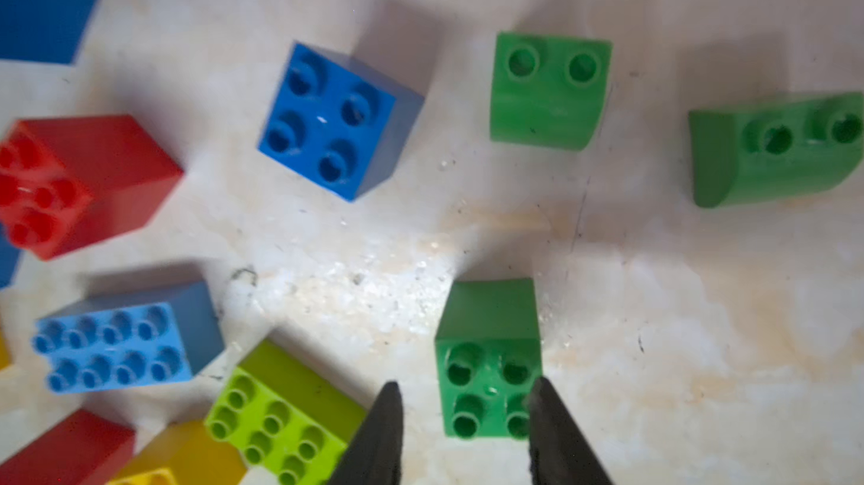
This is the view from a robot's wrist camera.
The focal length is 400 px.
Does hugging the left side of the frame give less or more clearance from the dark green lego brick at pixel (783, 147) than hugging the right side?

More.

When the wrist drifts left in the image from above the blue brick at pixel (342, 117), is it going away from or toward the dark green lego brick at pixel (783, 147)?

Away from.

